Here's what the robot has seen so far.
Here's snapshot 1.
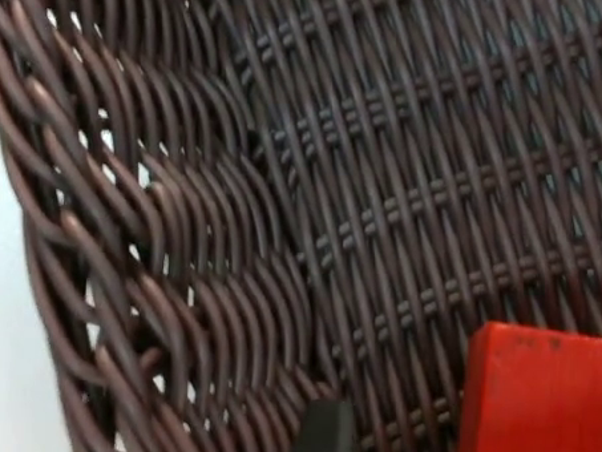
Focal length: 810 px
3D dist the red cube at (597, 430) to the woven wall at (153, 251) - 7.7 centimeters
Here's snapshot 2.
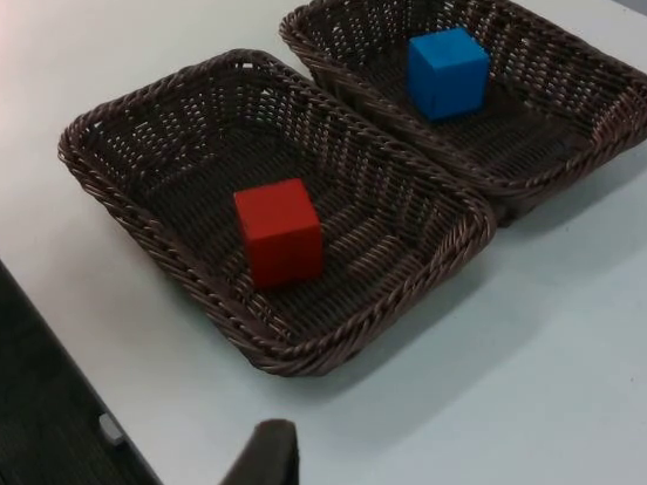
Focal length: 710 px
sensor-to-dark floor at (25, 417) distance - 126.5 centimeters
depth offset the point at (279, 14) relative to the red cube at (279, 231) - 31.0 centimeters
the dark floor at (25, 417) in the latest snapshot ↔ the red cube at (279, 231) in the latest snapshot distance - 100.0 centimeters
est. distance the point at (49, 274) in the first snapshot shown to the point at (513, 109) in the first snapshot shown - 10.3 centimeters
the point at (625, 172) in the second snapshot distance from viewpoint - 58.9 centimeters
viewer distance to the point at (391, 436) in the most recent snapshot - 42.2 centimeters
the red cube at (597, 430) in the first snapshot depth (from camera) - 11.8 centimeters
